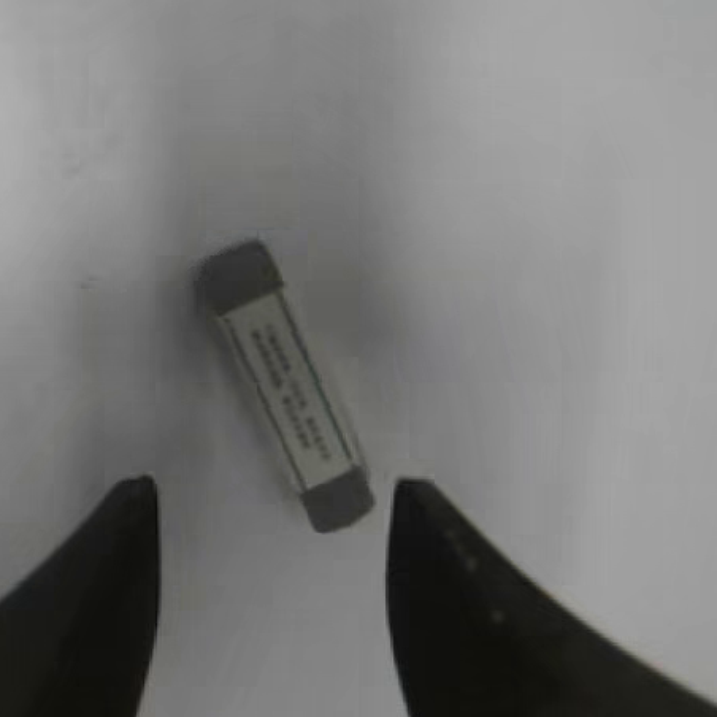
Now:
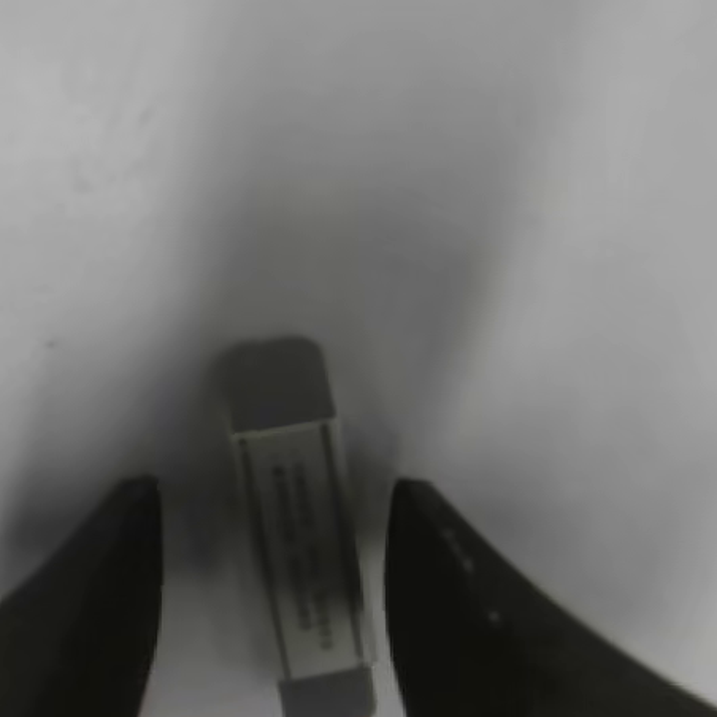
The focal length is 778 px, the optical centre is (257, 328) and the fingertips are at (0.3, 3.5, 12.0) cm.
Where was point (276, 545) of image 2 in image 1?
[269, 391]
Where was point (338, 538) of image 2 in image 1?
[310, 374]
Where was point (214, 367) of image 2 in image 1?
[195, 278]
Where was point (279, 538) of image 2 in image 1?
[271, 385]
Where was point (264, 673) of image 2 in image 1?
[286, 490]
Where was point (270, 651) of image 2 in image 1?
[287, 471]
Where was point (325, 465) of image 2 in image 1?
[287, 322]
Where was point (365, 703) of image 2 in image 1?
[366, 497]
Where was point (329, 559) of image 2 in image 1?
[308, 390]
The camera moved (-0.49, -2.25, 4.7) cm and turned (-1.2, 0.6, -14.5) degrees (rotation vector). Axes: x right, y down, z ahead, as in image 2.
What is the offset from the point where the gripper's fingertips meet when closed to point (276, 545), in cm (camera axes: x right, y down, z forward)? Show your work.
Same point in image 1: (269, 391)
Lens distortion: small
With the camera's turn undone = (269, 391) rotated by (1.2, -0.6, 14.5) degrees = (247, 375)
Disparity in y = 375 − 545 = -170 px
Pixels from centre = 375 − 328 = 47 px
Depth = (focal length × move down − pixels from centre × move ahead) / disparity = (778 × (-2.25) − 47 × 4.7) / (-170) = (-1750.5 − 220.9) / (-170) = -1971.4 / (-170) = 11.6 cm
Right of the camera = (x − centre x) × depth / focal length = (276 − 257) × 11.6 / 778 = 0.3 cm
Down from the camera = (y − centre y) × depth / focal length = (545 − 328) × 11.6 / 778 = 3.2 cm
From the fingertips = (right, down, depth) − fingertips = (0.3, 3.2, 11.6) − (0.3, 3.5, 12.0) = (0.0, -0.3, -0.4) cm
Between the fingers? yes
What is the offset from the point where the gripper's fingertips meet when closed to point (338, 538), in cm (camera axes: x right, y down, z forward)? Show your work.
Same point in image 1: (310, 374)
Lens distortion: small
With the camera's turn undone = (310, 374) rotated by (1.2, -0.6, 14.5) degrees = (291, 369)
Disparity in y = 369 − 538 = -169 px
Pixels from centre = 369 − 328 = 41 px
Depth = (focal length × move down − pixels from centre × move ahead) / disparity = (778 × (-2.25) − 41 × 4.7) / (-169) = (-1750.5 − 192.7) / (-169) = -1943.2 / (-169) = 11.5 cm
Right of the camera = (x − centre x) × depth / focal length = (338 − 257) × 11.5 / 778 = 1.2 cm
Down from the camera = (y − centre y) × depth / focal length = (538 − 328) × 11.5 / 778 = 3.1 cm
From the fingertips = (right, down, depth) − fingertips = (1.2, 3.1, 11.5) − (0.3, 3.5, 12.0) = (0.9, -0.4, -0.5) cm
Between the fingers? yes
